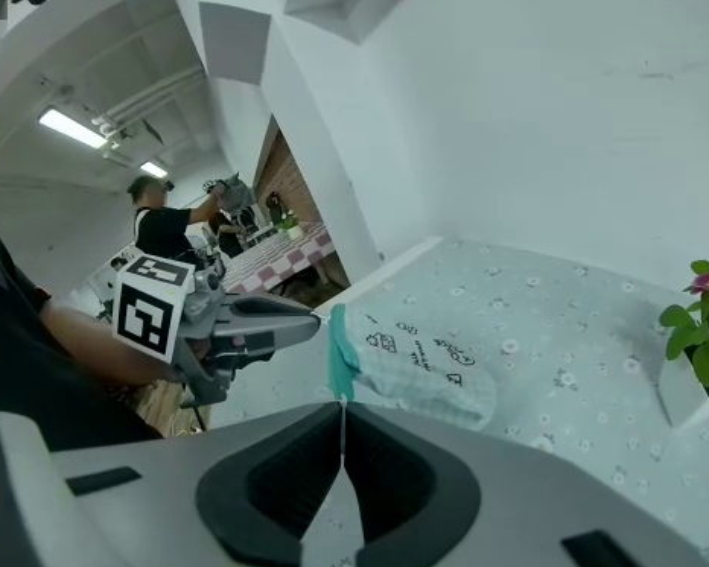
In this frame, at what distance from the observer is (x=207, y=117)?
2.940 meters

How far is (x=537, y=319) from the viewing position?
27.2cm

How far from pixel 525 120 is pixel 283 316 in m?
0.494

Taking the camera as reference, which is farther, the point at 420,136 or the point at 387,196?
the point at 387,196

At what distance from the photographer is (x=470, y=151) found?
0.432 metres

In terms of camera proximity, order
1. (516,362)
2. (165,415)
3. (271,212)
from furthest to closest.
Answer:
(271,212), (165,415), (516,362)

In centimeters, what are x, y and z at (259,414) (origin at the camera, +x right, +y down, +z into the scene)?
(-14.9, 20.7, 31.6)

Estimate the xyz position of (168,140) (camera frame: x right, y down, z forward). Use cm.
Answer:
(-327.9, -257.9, 300.7)

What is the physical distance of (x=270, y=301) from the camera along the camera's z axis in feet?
0.825

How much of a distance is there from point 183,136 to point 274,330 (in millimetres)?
5042

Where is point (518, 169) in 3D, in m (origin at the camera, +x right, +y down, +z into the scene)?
(0.315, -0.219, 0.367)

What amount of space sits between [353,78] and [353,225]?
1.404ft

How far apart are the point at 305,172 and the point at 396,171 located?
16.22 inches

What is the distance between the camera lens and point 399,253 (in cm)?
69.9

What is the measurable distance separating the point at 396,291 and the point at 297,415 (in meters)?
0.402

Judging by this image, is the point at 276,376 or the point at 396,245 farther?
the point at 396,245

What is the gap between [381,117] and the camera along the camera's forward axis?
1.816ft

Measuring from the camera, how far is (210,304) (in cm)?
20.8

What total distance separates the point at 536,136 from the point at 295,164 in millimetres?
1496

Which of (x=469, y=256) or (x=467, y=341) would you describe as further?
(x=469, y=256)

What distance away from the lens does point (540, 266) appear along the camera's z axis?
35.5 centimetres

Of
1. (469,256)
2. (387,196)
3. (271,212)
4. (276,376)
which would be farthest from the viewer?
(271,212)

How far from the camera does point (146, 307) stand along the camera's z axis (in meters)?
0.152
